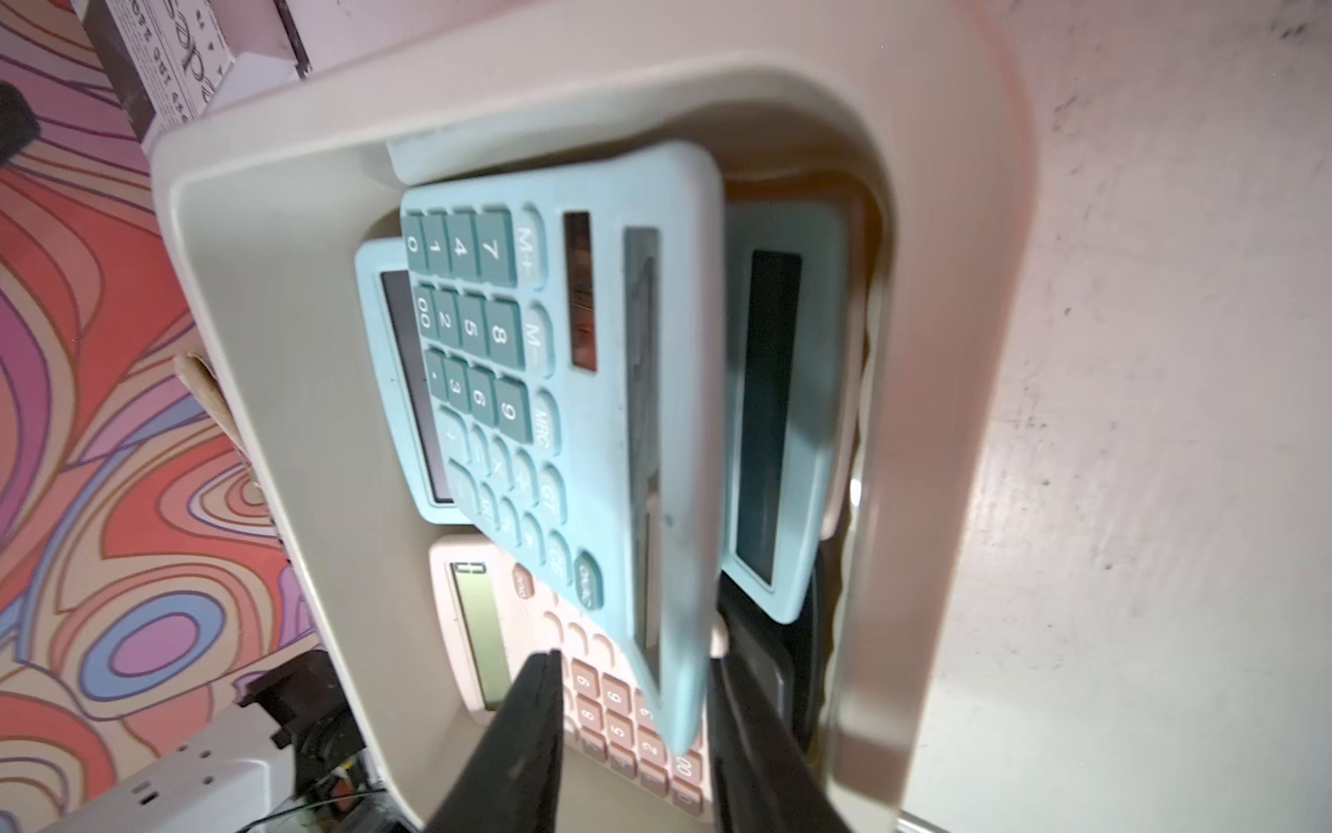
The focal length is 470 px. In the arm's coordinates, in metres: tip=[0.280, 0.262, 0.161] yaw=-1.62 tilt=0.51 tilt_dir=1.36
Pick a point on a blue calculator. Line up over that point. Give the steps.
Blue calculator: at (576, 359)
Where the gripper would land: (666, 649)
Gap right in the picture ≈ -0.035 m
Gap up in the picture ≈ 0.052 m
Picture right, in the arm's axes = (cos(yaw), sin(yaw)) = (cos(-1.62), sin(-1.62)) = (-0.049, -0.999)
Picture up, in the arm's axes = (-sin(yaw), cos(yaw)) = (0.999, -0.049)
Move = gap right · picture right + gap up · picture up = -0.035 · (-0.049, -0.999) + 0.052 · (0.999, -0.049) = (0.054, 0.032) m
New position = tip + move = (0.280, 0.262) + (0.054, 0.032) = (0.334, 0.294) m
Length of the move = √(0.054² + 0.032²) = 0.063 m
Already lined up (within 0.02 m)? 0.063 ≥ 0.02, so no
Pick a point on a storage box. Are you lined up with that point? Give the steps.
Storage box: at (288, 375)
Where the gripper would land: (666, 649)
Gap right in the picture ≈ -0.159 m
Gap up in the picture ≈ 0.032 m
Picture right, in the arm's axes = (cos(yaw), sin(yaw)) = (cos(-1.62), sin(-1.62)) = (-0.049, -0.999)
Picture up, in the arm's axes = (-sin(yaw), cos(yaw)) = (0.999, -0.049)
Move = gap right · picture right + gap up · picture up = -0.159 · (-0.049, -0.999) + 0.032 · (0.999, -0.049) = (0.040, 0.157) m
New position = tip + move = (0.280, 0.262) + (0.040, 0.157) = (0.320, 0.419) m
Length of the move = √(0.040² + 0.157²) = 0.162 m
Lined up (within 0.02 m)? 0.162 ≥ 0.02, so no
